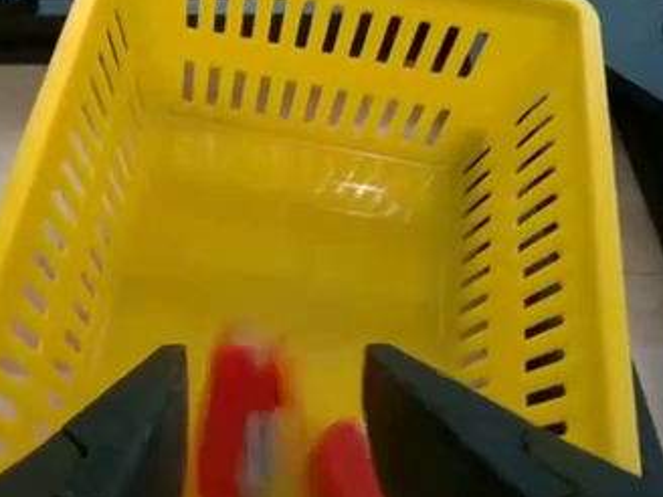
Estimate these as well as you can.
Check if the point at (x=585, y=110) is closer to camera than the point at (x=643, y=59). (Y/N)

Y

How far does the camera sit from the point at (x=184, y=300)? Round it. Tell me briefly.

Around 0.17 m.

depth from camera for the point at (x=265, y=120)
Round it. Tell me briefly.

Close to 0.19 m.

